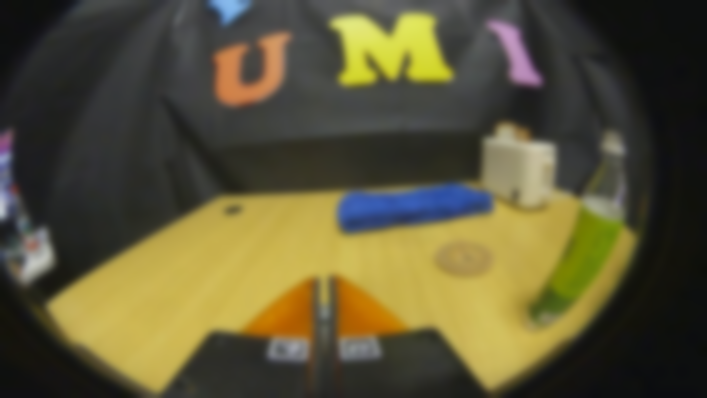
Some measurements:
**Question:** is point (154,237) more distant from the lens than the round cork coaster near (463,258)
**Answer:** yes

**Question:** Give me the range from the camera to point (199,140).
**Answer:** ~60.8 centimetres

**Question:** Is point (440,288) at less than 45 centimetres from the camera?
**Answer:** yes

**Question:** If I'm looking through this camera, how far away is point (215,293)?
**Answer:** ~21.4 centimetres

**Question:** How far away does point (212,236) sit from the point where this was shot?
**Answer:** ~38.1 centimetres

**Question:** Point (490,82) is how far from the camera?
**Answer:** ~48.3 centimetres

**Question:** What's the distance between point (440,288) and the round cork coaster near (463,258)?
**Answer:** ~7.0 centimetres

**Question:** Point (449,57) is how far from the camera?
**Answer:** ~48.0 centimetres

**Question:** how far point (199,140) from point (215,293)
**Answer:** ~65.2 centimetres

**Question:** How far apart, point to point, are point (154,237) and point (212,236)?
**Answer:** ~17.3 centimetres

